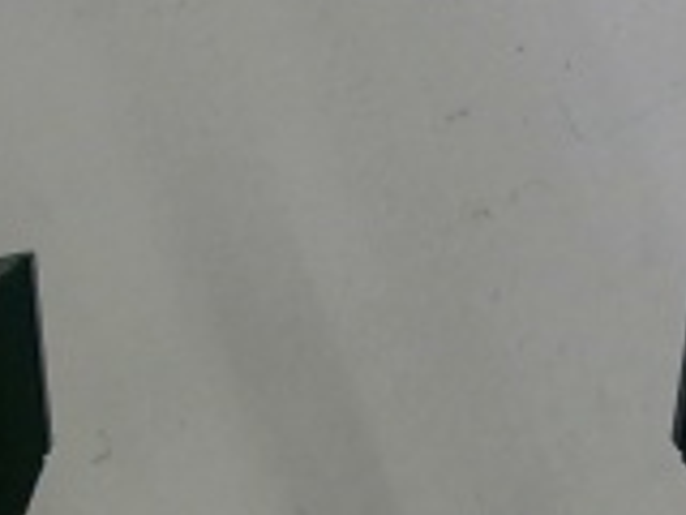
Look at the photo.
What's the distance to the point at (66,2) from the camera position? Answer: 9.6 inches
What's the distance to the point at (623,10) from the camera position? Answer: 10.5 inches
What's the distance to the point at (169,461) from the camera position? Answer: 9.4 inches
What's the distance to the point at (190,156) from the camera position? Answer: 9.7 inches
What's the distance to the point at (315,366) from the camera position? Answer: 9.7 inches
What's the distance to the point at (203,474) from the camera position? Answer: 9.4 inches
